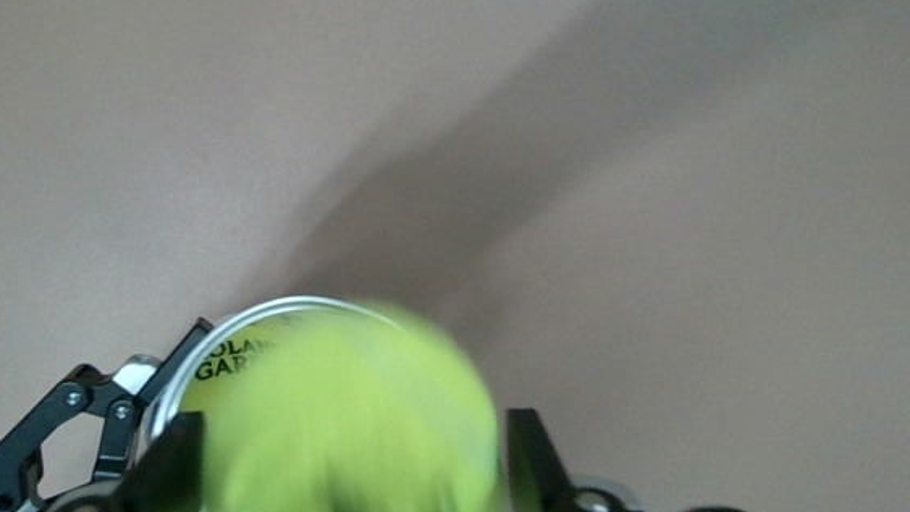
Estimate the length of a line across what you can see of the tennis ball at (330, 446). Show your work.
Actual span ~ 7.1 cm
Endpoints: (206, 446), (498, 446)
Span in the image = 498 - 206 = 292 px
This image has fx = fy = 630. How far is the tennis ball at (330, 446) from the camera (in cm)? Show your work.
Distance from the camera = focal length * actual span / span in the image = 630 * 7.1 / 292 = 15.3 cm
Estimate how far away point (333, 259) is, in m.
0.403
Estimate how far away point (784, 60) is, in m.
0.331
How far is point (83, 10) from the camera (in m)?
0.379
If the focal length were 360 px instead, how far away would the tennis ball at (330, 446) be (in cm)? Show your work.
Distance from the camera = focal length * actual span / span in the image = 360 * 7.1 / 292 = 8.8 cm
